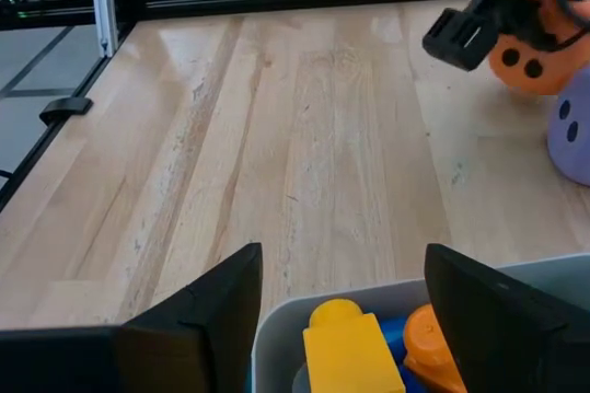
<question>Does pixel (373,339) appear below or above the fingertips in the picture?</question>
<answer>below</answer>
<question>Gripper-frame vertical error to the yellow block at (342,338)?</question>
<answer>down by 0.046 m</answer>
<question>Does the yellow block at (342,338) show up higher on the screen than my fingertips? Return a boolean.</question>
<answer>false</answer>
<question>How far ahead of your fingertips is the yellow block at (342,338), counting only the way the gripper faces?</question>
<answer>0.017 m</answer>
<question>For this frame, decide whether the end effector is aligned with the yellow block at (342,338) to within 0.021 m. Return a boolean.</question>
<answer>false</answer>
